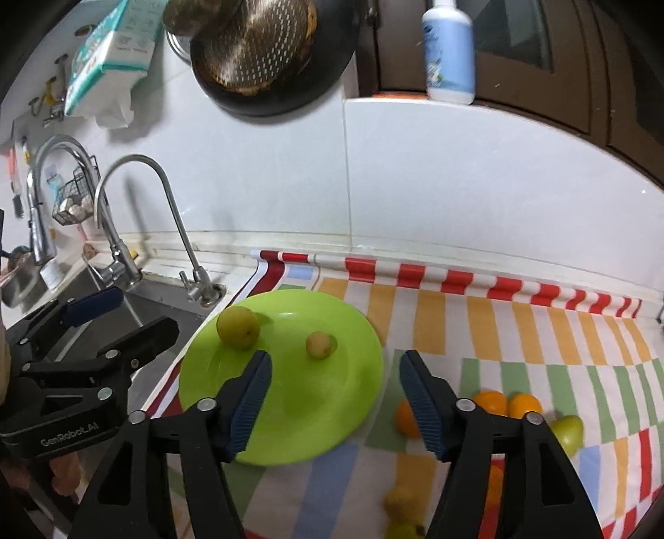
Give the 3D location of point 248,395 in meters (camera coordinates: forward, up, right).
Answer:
(0.085, -0.041, -0.033)

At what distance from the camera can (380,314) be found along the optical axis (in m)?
0.315

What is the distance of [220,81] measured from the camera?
21.0 centimetres

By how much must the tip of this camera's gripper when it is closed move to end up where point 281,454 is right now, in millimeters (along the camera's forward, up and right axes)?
(44, -102, -45)

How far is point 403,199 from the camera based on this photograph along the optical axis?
0.983 feet

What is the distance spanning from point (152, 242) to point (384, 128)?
0.544 m

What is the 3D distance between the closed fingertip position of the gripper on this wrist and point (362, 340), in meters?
0.140

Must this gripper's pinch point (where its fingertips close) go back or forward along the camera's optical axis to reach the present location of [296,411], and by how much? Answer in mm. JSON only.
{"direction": "forward", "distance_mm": 88}

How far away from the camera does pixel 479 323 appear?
28.5 centimetres

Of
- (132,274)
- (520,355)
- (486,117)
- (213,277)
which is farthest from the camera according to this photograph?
(132,274)

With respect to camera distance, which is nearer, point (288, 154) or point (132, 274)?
point (288, 154)

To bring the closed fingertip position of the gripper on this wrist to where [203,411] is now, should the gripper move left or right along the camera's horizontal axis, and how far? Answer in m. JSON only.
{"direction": "left", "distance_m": 0.045}

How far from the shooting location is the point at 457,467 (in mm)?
48

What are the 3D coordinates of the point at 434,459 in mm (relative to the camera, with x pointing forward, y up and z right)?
(171, -149, 84)

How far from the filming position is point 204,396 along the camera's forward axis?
0.719ft

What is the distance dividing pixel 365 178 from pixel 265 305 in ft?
0.670

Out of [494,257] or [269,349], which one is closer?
[269,349]

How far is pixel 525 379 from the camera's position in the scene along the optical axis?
21.2 cm

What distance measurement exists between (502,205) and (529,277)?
11.4 cm

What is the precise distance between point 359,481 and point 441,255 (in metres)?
0.290

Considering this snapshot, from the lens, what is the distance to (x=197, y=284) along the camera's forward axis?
1.166 ft

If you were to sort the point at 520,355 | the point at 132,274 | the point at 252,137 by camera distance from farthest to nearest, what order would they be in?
1. the point at 132,274
2. the point at 252,137
3. the point at 520,355

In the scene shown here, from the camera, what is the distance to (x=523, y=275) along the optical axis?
288 millimetres

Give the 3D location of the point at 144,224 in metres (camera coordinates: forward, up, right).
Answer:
(0.470, 0.144, -0.454)

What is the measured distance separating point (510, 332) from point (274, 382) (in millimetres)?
289

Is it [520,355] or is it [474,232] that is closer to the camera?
[520,355]

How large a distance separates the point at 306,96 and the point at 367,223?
18.4 centimetres
